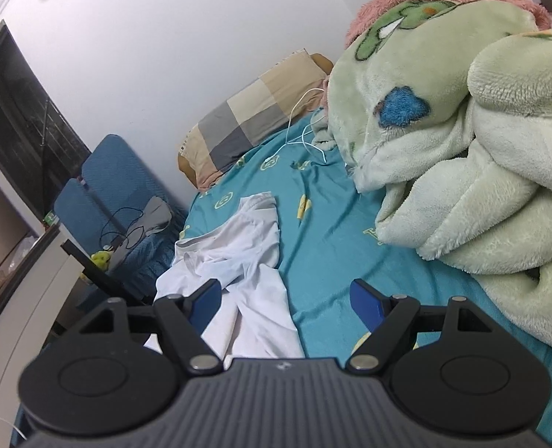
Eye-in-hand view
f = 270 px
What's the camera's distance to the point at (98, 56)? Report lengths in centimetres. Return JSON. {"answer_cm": 102}
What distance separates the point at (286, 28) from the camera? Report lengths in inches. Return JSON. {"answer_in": 41}
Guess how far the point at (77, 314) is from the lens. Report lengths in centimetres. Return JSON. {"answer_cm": 124}
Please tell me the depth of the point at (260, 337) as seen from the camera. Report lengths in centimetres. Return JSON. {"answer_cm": 32}
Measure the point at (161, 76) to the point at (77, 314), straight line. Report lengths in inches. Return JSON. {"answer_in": 55}
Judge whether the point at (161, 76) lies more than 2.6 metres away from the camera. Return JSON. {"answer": false}
